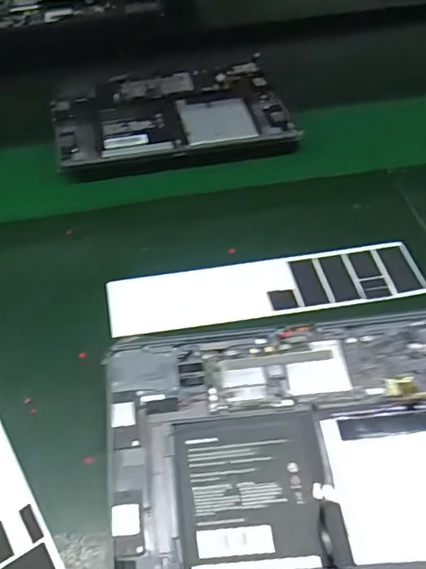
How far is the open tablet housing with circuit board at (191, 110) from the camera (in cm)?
57.9
